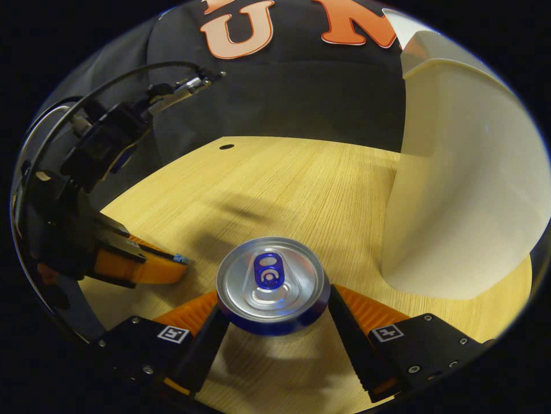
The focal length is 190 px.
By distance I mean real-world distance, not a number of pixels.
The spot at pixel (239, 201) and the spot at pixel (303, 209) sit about 111 mm from each other.
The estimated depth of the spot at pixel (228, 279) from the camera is 100 mm.
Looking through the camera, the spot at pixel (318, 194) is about 314 mm away.
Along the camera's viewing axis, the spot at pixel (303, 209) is 286 mm out.
